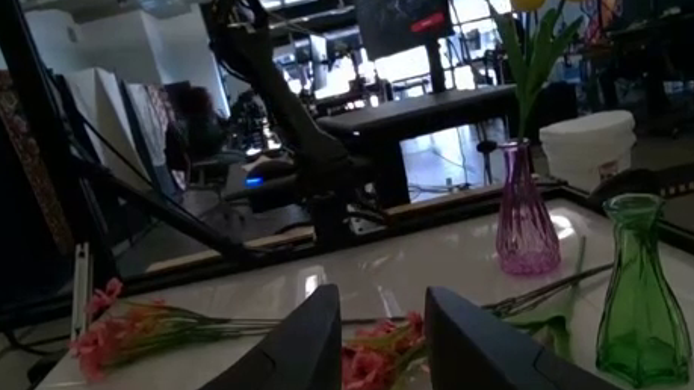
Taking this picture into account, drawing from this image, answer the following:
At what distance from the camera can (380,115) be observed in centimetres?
123.0

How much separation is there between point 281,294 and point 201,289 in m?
0.154

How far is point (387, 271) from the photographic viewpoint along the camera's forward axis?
0.634 metres

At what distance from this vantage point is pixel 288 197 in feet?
3.755

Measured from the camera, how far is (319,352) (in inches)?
2.85

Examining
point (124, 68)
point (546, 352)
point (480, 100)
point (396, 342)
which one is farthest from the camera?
point (124, 68)

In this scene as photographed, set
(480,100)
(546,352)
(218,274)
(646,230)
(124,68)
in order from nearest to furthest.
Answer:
(546,352) → (646,230) → (218,274) → (480,100) → (124,68)

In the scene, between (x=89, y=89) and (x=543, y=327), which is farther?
(x=89, y=89)

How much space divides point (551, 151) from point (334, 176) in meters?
2.243

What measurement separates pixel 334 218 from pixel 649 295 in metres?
0.474

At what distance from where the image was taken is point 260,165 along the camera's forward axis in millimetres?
1244

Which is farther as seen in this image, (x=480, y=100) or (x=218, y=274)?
(x=480, y=100)

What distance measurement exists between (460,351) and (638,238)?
299 mm

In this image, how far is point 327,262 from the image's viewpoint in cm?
71.3

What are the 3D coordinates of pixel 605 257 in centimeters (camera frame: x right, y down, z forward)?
(28.4, 6.9, 54.3)

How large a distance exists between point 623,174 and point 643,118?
464.3 centimetres

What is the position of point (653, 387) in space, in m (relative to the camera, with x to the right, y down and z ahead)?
(0.214, 0.134, 0.338)

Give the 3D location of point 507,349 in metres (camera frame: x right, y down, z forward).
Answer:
(0.024, 0.024, 0.074)

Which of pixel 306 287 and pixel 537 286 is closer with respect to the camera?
pixel 537 286

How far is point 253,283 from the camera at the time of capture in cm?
69.5

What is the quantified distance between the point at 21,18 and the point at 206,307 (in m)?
0.470

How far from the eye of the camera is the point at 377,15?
1.482 meters

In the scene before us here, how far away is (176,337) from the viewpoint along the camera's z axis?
0.548 metres
